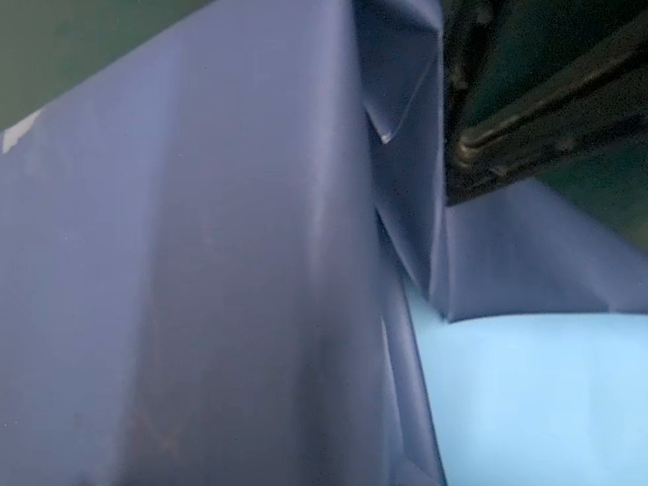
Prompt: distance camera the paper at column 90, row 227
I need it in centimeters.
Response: approx. 9.4 cm

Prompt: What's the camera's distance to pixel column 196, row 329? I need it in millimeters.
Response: approx. 80 mm

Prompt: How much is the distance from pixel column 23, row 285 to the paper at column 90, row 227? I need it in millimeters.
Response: approx. 27 mm

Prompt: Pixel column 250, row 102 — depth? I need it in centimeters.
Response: approx. 8.1 cm

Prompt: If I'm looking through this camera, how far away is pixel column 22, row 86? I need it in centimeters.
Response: approx. 23.9 cm

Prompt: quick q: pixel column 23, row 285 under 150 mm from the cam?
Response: yep

